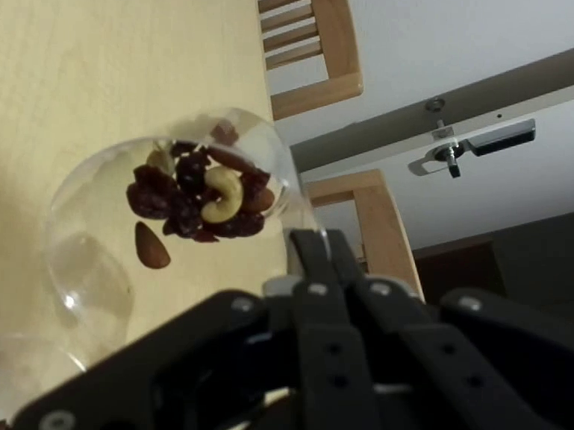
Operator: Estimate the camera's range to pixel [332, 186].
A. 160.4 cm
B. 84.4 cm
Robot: B.
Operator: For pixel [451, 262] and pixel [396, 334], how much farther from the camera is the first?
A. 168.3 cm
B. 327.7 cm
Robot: B.
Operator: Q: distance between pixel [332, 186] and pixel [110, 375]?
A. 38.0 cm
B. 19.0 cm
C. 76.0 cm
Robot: C.
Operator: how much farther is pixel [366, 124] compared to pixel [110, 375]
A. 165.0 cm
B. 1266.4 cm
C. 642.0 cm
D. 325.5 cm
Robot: A.
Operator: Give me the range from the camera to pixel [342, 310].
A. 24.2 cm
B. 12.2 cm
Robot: B.
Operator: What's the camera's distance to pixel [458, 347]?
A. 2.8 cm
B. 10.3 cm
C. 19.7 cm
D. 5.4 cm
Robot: B.
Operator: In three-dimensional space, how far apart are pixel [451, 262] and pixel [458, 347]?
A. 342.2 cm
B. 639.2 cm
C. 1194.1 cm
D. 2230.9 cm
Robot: A.
